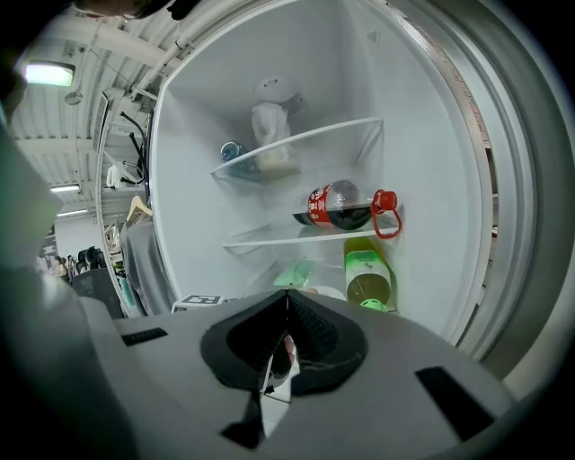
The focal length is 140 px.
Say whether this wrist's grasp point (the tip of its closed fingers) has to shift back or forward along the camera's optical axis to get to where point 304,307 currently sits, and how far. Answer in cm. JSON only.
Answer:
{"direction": "back", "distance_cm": 2.9}

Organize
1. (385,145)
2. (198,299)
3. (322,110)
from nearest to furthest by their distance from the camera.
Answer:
(198,299)
(385,145)
(322,110)

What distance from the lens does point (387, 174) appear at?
22.1cm

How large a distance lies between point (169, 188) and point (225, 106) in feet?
0.952

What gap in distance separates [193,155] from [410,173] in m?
0.432

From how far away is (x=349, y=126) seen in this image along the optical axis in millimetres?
195

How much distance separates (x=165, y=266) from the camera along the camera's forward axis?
21.4 centimetres

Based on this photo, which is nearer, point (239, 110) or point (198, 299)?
point (198, 299)

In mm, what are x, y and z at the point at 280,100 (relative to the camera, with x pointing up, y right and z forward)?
(370, -21, 312)

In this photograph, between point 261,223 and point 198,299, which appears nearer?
point 198,299

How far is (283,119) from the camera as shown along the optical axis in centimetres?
32.4

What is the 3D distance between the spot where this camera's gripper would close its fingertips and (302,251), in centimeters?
45.5

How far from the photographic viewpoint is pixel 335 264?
0.477 metres

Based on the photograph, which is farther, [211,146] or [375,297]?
[211,146]

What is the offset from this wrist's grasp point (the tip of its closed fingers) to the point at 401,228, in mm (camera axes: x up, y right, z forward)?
(49, 198, 83)

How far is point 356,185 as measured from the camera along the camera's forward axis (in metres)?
0.264

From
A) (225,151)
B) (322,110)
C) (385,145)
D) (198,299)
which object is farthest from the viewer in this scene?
(322,110)

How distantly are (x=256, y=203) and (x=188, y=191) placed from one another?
27.5 cm

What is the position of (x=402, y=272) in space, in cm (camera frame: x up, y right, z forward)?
(-8.6, 21.5, 20.2)

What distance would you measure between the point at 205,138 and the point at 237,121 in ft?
0.496

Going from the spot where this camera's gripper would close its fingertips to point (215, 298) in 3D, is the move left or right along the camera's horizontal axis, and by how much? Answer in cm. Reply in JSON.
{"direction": "left", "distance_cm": 10.3}

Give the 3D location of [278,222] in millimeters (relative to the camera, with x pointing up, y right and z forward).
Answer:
(17, -42, 572)

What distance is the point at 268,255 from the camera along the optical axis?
1.798ft

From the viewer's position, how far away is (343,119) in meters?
0.406

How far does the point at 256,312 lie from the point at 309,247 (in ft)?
1.601

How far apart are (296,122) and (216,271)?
56.5cm

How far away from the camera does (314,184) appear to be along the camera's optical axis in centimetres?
50.0
